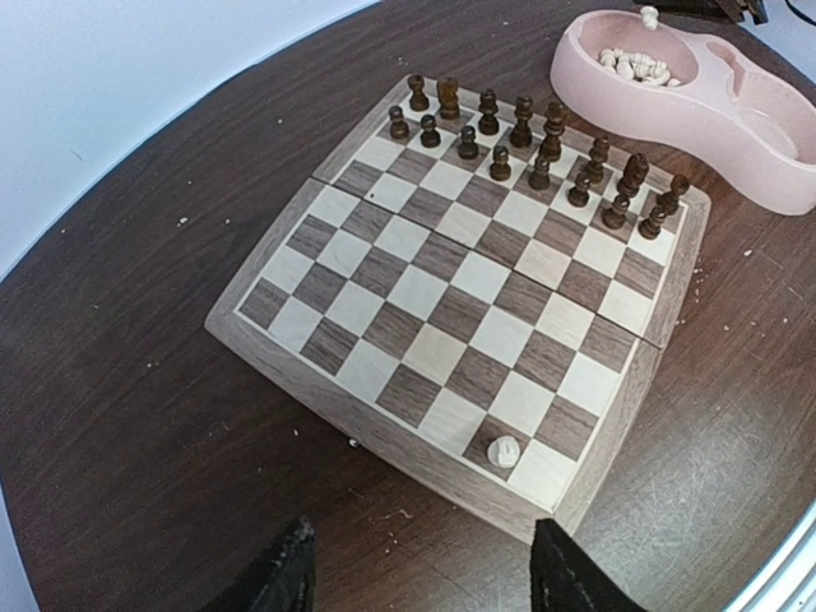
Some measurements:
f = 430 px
Prompt: The pink double bowl near x=735, y=115: how far in front of the fingers, along the direction the hand points?
Response: 0.259 m.

Prompt: With a tolerance of 0.046 m, is the gripper pointed at the chessboard near x=446, y=309?
Response: Yes.

Prompt: If I wanted my jaws lined up with the pink double bowl near x=735, y=115, how far would I slide sideways?
Response: Right 0.266 m.

Prompt: How far must the end effector move forward until its tips are level with the chessboard near x=446, y=309?
Response: 0.187 m.

